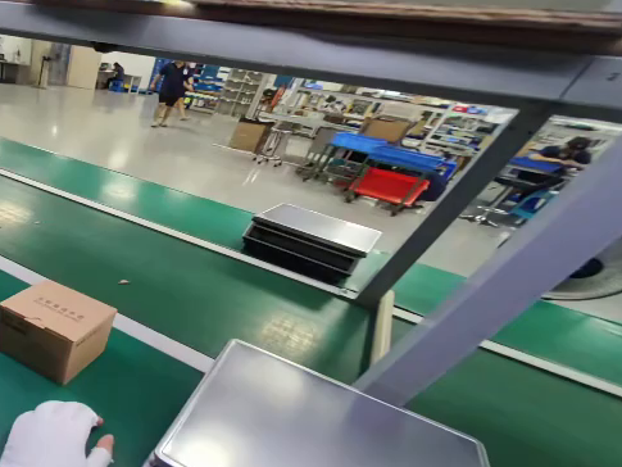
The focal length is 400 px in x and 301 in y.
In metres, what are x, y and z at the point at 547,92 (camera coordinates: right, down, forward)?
(0.163, -0.143, 0.426)

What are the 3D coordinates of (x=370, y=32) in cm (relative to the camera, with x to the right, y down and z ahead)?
(4.6, -23.1, 41.5)

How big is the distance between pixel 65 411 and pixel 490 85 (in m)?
0.561

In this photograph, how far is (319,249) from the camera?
3.380 feet

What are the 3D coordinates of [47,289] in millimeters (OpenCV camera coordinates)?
(-330, 102, 462)

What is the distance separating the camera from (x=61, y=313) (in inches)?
16.94

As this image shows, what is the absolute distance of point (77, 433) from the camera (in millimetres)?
354

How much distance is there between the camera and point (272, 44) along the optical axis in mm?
427

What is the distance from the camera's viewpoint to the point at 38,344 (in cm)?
41.0

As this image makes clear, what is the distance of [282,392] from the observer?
0.476m

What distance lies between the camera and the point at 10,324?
40.7 cm

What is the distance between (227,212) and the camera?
6297 millimetres

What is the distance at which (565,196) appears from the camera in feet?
1.461

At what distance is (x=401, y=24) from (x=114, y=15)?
0.982ft
